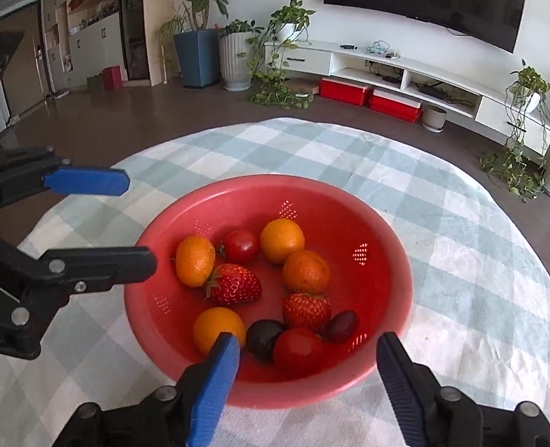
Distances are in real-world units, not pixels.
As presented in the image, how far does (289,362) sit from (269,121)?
1.397 ft

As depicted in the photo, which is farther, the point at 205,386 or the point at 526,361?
the point at 526,361

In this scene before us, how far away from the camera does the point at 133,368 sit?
183mm

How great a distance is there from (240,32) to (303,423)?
2347mm

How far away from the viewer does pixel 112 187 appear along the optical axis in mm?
174

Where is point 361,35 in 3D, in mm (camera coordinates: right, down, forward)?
(578, -1412, 1737)

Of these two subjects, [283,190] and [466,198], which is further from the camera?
[466,198]

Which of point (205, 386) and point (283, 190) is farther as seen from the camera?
point (283, 190)

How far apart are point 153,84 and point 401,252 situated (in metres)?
3.237

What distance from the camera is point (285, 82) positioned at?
2107mm

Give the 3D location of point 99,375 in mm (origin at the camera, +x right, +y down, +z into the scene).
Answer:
(-144, 112, 175)

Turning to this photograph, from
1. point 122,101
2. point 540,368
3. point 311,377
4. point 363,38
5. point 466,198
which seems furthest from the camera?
point 122,101

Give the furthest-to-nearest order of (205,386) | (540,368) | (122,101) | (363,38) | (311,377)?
(122,101)
(363,38)
(540,368)
(311,377)
(205,386)

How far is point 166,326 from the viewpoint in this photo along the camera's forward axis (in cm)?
16.9

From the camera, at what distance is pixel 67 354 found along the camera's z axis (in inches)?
7.28

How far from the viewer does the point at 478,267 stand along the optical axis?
0.815 feet

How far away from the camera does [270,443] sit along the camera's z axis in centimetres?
14.5

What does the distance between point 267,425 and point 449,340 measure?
0.522ft

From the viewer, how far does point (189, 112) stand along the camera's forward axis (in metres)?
1.912

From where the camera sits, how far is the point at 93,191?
0.165m

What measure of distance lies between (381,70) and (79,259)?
2.216 metres

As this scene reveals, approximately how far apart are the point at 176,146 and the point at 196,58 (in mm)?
2172

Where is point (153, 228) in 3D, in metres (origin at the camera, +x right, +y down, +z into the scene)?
(-0.094, 0.002, 0.210)
